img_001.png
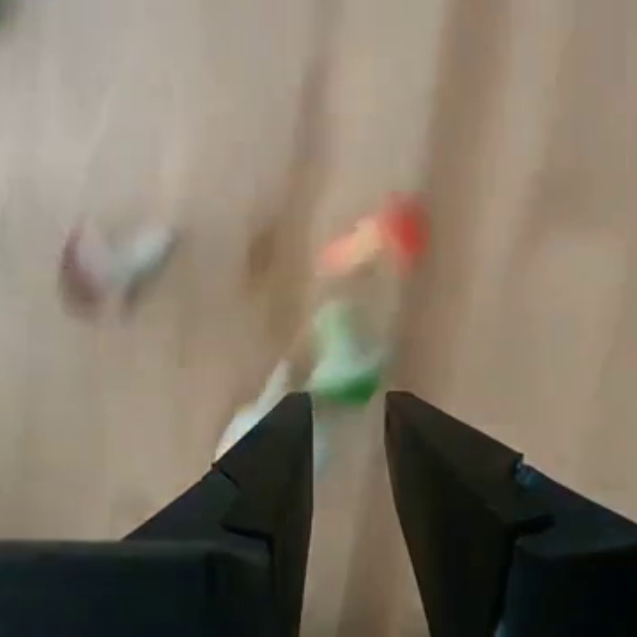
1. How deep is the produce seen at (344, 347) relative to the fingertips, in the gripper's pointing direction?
9.1 cm
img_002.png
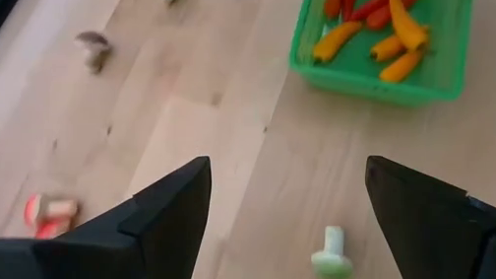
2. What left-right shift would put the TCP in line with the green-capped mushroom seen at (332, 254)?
right 3.8 cm
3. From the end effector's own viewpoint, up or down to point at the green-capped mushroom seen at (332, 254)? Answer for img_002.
down
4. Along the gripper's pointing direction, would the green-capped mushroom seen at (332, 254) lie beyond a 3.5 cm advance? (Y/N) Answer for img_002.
Y
